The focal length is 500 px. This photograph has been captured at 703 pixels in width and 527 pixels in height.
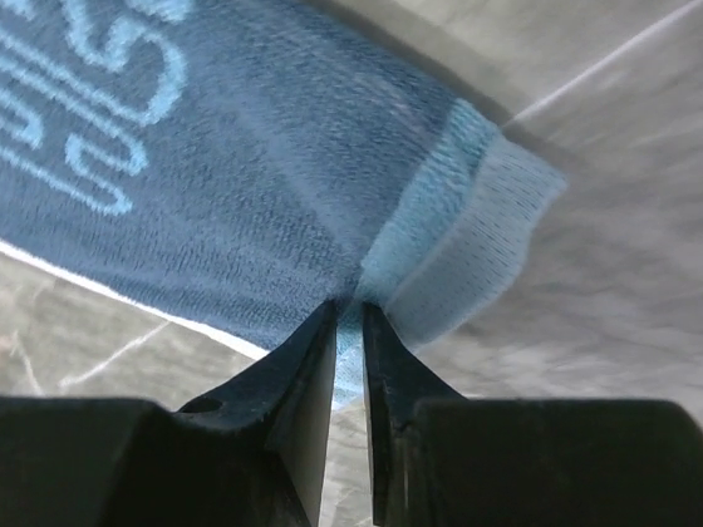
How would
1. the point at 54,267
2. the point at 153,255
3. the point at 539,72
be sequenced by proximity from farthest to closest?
the point at 54,267
the point at 153,255
the point at 539,72

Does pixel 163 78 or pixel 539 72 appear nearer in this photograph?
pixel 539 72

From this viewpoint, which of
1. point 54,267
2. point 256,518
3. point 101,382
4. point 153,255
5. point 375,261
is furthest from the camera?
point 101,382

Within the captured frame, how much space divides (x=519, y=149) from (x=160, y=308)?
0.137 metres

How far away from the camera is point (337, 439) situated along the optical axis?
0.742 feet

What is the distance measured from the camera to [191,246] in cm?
15.1

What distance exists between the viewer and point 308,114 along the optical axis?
109mm

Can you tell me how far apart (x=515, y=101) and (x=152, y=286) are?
0.133 metres

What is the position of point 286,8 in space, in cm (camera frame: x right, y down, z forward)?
(-1.2, -4.9, 9.4)

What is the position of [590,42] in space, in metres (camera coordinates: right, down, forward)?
(0.042, -0.039, 0.083)

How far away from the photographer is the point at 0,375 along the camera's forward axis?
0.933 ft

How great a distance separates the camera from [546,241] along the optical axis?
0.116 m

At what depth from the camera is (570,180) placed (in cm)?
10.3

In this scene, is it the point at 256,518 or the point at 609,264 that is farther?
the point at 609,264

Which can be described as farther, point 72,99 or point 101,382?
point 101,382

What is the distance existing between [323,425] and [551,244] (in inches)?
2.76

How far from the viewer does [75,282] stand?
187 millimetres

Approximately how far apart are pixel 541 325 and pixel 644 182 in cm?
5.2

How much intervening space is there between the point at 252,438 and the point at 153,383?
0.203m

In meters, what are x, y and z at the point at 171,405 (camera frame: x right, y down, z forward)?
(-0.090, 0.071, 0.250)

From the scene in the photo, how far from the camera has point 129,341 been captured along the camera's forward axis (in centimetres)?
21.1

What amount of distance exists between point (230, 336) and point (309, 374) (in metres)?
0.097

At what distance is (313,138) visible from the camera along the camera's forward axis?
113 mm
